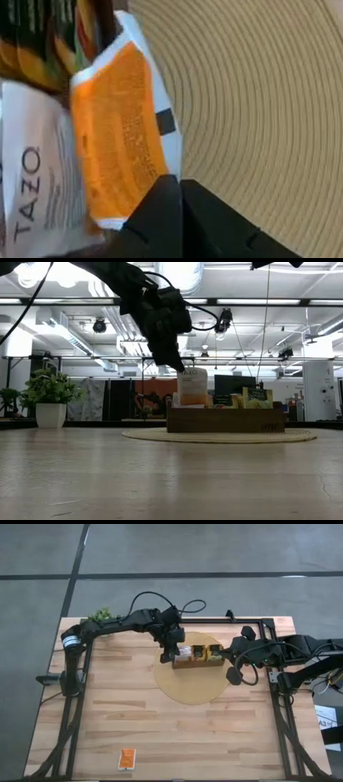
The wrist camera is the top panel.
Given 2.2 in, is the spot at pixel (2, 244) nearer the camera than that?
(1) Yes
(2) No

2

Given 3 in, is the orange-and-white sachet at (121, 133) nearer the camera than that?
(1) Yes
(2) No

2

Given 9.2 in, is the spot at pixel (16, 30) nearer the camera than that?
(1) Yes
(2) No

1

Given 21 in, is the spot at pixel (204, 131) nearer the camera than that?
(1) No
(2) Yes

2

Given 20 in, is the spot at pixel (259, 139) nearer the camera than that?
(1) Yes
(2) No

1

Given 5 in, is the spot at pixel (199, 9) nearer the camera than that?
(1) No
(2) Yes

1

